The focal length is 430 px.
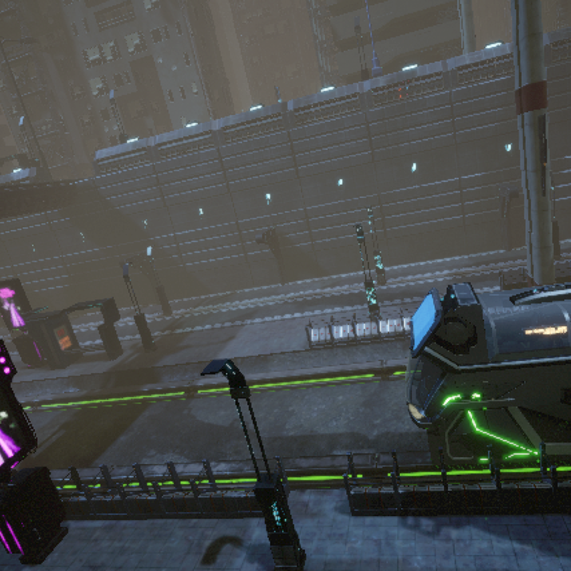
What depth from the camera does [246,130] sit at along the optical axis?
34631 mm

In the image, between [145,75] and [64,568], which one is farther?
[145,75]

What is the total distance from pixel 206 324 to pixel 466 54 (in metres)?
26.3

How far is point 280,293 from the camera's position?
1345 inches

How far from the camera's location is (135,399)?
76.5 feet

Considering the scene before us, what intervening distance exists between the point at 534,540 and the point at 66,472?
16.2 m

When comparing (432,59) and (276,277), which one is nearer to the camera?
(276,277)

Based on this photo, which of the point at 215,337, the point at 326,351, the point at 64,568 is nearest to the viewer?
the point at 64,568

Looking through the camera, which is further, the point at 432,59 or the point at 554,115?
the point at 432,59

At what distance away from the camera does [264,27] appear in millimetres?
66675

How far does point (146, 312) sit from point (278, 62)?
50.9 m

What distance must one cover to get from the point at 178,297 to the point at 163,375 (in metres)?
16.6

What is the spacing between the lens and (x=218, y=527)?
1166cm

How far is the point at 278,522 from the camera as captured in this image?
9571 mm

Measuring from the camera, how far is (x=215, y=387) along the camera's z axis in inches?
866

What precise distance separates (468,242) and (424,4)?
22697mm

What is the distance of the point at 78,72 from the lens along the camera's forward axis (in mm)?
51545

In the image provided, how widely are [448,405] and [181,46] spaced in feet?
161

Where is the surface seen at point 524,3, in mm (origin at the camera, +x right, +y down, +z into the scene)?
(9768, -11423, 17113)

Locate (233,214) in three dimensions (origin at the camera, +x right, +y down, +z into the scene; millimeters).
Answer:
(-4251, -5883, 36703)

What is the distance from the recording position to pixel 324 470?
1341 cm

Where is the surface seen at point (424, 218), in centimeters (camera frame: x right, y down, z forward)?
(1084, -510, 3255)

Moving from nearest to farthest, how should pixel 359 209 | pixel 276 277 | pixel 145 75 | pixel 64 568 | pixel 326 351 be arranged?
pixel 64 568 < pixel 326 351 < pixel 359 209 < pixel 276 277 < pixel 145 75
